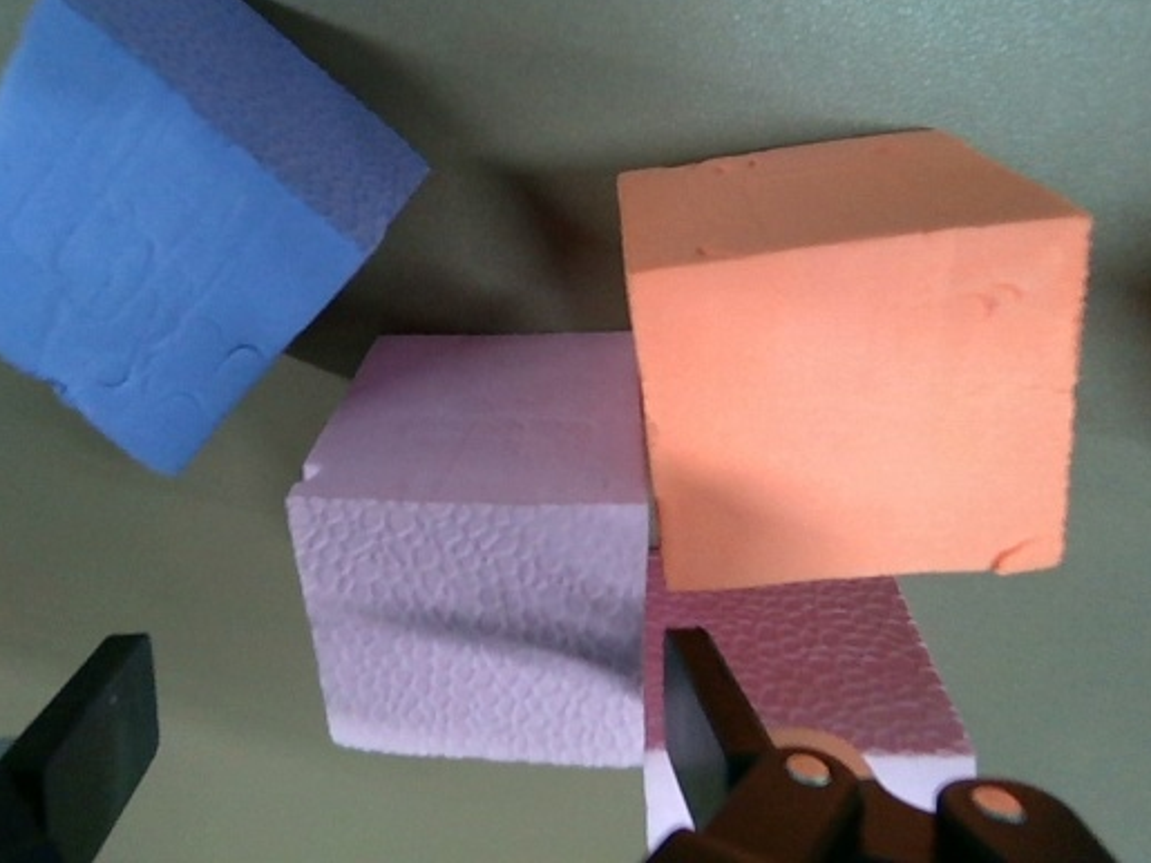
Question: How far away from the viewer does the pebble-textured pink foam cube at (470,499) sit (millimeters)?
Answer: 139 mm

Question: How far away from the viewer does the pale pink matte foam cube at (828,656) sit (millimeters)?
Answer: 178 mm

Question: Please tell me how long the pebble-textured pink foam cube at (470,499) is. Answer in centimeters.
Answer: 8.3 cm

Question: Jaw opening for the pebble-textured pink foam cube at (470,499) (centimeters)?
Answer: 5.8 cm

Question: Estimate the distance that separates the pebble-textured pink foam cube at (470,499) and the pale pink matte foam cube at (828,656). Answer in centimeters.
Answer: 9.3 cm

